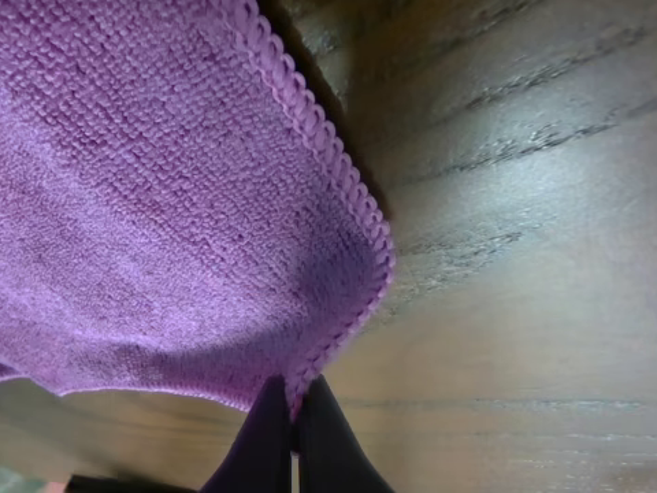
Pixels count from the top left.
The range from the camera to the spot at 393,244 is 85 mm.
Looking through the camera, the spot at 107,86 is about 68 mm away.
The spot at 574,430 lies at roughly 125 mm from the camera.
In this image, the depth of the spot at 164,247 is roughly 94 mm.
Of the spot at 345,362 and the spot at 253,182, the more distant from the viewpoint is the spot at 345,362.
